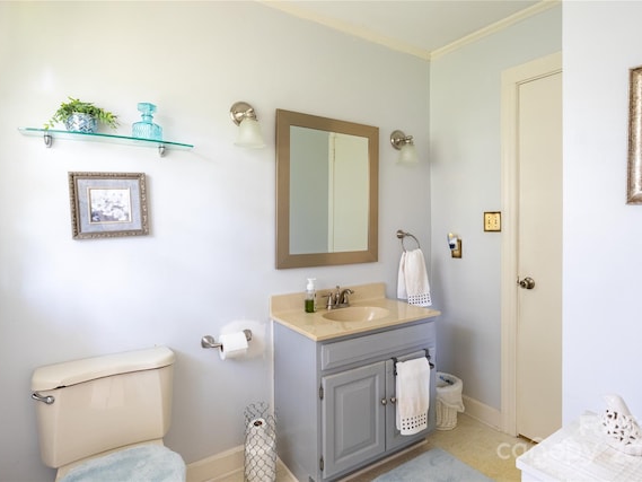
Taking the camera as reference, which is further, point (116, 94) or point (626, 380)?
point (116, 94)

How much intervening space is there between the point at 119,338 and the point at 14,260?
0.50 m

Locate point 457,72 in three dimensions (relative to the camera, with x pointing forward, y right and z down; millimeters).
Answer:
(2535, 930, -1142)

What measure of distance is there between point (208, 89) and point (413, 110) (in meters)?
1.43

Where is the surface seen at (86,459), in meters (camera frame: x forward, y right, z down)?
(1.50, -0.91, 0.85)

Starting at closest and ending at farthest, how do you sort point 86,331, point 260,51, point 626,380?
point 626,380, point 86,331, point 260,51

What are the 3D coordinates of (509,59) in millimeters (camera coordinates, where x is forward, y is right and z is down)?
(2241, 1140, -1097)

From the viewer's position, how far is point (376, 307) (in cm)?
225

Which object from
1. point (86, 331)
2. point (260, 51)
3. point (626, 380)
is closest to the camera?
point (626, 380)

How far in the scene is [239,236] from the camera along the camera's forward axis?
6.54 ft

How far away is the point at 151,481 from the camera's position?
132 cm

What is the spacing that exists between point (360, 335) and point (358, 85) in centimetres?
154

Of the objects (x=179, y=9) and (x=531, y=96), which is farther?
(x=531, y=96)

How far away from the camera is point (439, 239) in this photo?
2.70m

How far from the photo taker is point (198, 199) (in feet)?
6.15

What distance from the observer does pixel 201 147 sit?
6.16 ft

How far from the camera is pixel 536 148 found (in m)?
2.14

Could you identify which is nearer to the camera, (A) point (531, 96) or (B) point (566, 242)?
(B) point (566, 242)

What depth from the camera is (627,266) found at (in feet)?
3.68

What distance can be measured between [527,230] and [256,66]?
5.89 ft

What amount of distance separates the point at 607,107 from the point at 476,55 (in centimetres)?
148

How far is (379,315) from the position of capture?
2.17m

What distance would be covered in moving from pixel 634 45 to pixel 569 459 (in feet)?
4.00
